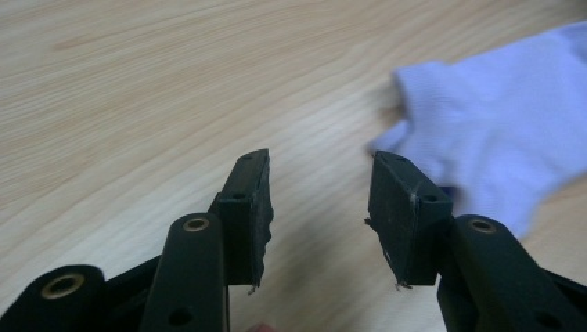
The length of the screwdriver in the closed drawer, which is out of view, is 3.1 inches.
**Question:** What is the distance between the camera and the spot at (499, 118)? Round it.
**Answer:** 6 inches

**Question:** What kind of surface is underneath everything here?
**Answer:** A light wood-grain surface

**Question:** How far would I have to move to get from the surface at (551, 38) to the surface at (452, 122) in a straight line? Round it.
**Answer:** 4 inches

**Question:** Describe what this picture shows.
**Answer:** A black two-jaw gripper is open above a light wooden surface, with a pale bluish-purple piece of fabric lying to the right.

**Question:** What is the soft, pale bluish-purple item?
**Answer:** A piece of fabric

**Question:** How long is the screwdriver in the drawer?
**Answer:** 3.1 inches

